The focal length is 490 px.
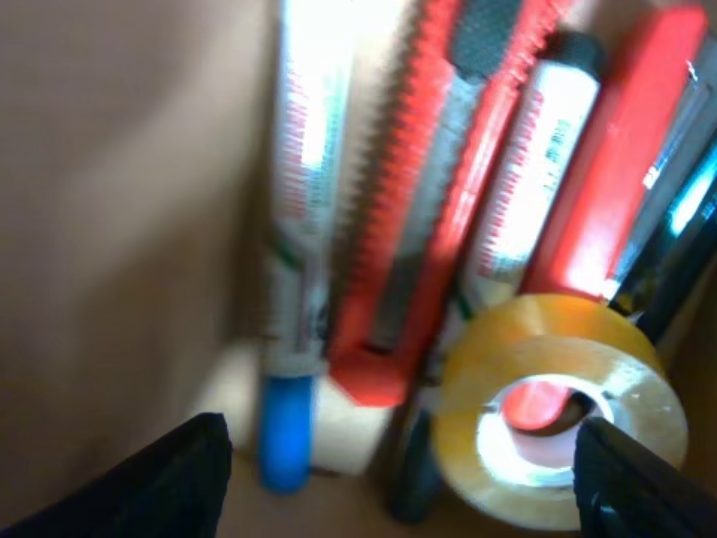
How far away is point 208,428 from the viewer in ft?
0.303

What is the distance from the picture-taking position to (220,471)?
0.100 m

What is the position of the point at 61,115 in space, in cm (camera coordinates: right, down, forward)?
(-7.8, -4.1, 13.4)

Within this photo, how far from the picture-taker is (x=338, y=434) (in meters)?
0.152

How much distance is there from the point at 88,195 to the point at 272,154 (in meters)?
0.054

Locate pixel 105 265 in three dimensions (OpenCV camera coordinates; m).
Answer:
(-0.073, -0.001, 0.146)

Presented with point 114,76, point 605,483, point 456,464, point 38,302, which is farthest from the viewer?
point 38,302

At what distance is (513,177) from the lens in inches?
4.30

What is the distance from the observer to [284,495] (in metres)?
0.153

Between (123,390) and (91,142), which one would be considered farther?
(123,390)

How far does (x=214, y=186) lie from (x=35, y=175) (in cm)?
5.0

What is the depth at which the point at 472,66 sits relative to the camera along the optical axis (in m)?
0.107

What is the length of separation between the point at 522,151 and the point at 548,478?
0.073m

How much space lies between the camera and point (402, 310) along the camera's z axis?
0.419 feet

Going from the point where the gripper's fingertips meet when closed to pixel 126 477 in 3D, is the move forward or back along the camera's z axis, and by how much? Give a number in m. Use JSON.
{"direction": "back", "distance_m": 0.025}

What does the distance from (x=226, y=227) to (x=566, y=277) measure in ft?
0.297

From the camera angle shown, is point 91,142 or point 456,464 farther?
point 91,142

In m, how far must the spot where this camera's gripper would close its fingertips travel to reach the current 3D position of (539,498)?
0.038

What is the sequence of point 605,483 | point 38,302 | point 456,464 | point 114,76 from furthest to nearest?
1. point 38,302
2. point 114,76
3. point 456,464
4. point 605,483

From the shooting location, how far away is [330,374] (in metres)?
0.137

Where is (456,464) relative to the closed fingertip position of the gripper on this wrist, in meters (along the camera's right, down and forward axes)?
(0.015, 0.009, 0.010)

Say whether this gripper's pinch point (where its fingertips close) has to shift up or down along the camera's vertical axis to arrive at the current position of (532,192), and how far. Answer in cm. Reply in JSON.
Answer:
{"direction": "up", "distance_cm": 5.1}

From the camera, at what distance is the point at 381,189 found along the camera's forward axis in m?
0.122

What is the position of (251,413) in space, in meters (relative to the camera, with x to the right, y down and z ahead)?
(-0.033, 0.045, 0.154)

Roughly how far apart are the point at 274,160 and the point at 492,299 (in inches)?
2.53

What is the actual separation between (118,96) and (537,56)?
0.105 metres

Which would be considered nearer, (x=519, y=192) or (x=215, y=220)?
(x=519, y=192)
